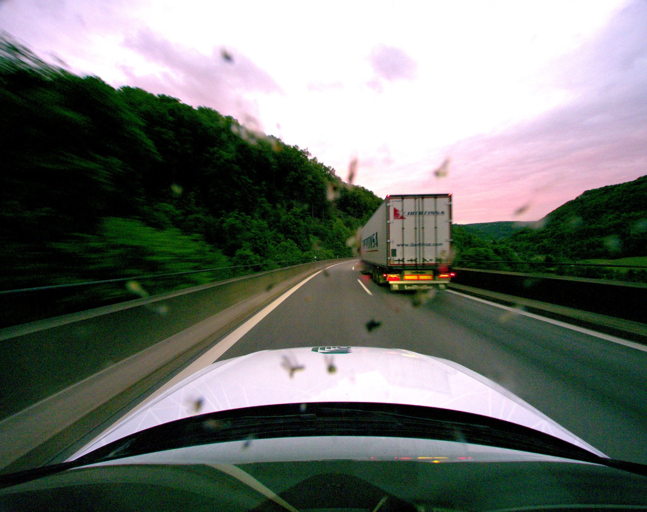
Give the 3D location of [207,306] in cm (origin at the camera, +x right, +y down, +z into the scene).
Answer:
(-277, 117, 557)

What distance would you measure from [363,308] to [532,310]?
4.45m

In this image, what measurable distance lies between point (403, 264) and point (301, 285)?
5.70 meters

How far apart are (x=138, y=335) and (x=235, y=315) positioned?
7.19 ft

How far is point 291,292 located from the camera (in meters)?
10.1

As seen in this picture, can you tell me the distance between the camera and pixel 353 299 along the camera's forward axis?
27.8 ft

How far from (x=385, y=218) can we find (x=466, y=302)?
4207 mm

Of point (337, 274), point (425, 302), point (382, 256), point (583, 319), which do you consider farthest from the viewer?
point (337, 274)

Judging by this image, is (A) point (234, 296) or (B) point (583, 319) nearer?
(B) point (583, 319)

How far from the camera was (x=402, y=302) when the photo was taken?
7834 millimetres

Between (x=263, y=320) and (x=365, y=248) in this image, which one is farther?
(x=365, y=248)

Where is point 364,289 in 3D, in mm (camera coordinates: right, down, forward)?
(1663, 1560, 11026)

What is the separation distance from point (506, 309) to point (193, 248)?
17360 mm

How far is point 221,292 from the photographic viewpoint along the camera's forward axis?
6291mm

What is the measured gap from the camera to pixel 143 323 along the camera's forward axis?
372cm

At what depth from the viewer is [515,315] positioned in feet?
20.1

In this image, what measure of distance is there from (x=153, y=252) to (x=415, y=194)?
44.2 ft

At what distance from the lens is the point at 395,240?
8.87 m

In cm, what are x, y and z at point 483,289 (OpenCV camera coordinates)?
(613, 137, 956)

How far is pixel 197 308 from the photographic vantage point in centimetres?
516

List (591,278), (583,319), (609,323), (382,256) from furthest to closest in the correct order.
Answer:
(382,256) → (591,278) → (583,319) → (609,323)

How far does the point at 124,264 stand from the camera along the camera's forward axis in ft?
39.9
